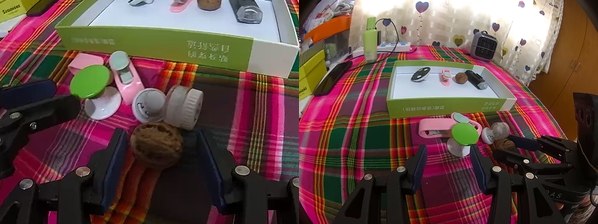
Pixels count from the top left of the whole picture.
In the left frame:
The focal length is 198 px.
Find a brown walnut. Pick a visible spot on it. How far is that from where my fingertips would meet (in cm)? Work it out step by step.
Where the fingertips would meet: pixel (161, 138), depth ≈ 12.9 cm
Brown walnut: pixel (156, 148), depth ≈ 10.4 cm
Ahead = object depth - fingertip depth = 10.4 - 12.9 = -2.5 cm
Right of the fingertips ≈ -0.3 cm
Down from the fingertips ≈ -0.1 cm
Straight-line distance = √(ahead² + right² + down²) = √((-2.5)² + (-0.3)² + (-0.1)²) = 2.5 cm
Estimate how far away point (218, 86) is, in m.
0.15
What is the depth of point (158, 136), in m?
0.11
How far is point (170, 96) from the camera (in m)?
0.12
